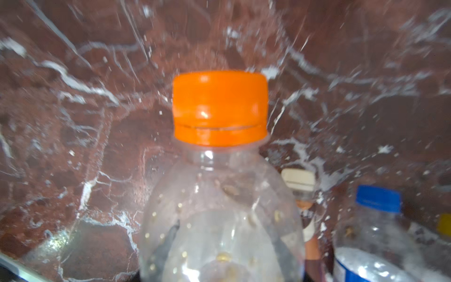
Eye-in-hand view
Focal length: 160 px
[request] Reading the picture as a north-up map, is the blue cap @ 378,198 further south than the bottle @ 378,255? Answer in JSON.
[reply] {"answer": "no"}
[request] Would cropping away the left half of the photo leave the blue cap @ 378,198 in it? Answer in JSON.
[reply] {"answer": "yes"}
